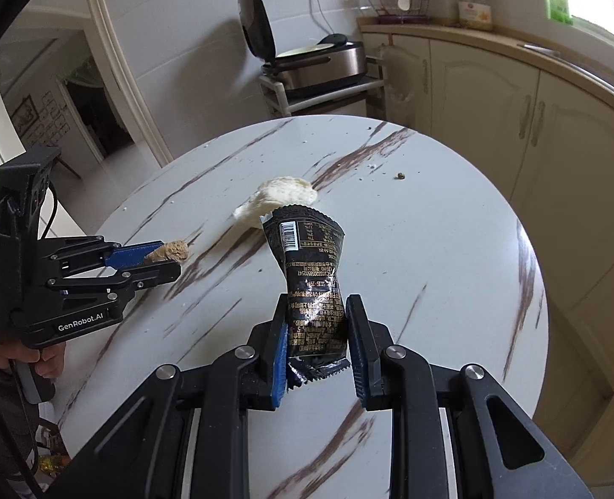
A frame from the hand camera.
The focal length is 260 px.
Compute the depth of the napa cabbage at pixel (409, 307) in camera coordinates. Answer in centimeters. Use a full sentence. No napa cabbage in view, so I can't say.
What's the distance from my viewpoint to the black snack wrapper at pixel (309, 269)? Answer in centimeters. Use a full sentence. The black snack wrapper at pixel (309, 269) lies at roughly 11.7 cm from the camera.
